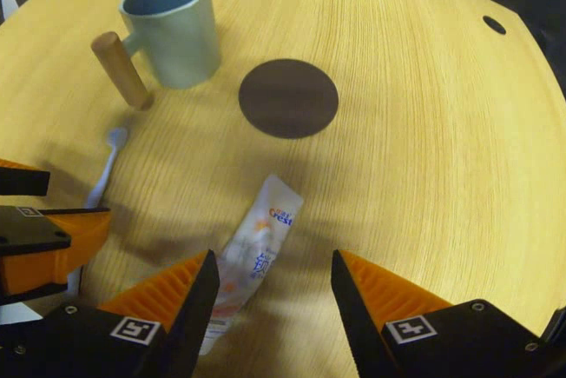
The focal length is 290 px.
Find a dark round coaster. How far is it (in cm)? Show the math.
Pixel: (286, 94)
Opposite edges: (239, 99), (338, 99)
Apparent size = 338 - 239 = 99 px
Physical size ≈ 8.4 cm
Depth = focal length · physical size / apparent size = 290 · 8.4 / 99 = 24.6 cm
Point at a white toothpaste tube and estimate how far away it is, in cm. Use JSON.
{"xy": [251, 252], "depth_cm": 17.6}
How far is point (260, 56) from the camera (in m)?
0.258
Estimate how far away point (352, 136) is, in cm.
22.0
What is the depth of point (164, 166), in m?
0.214
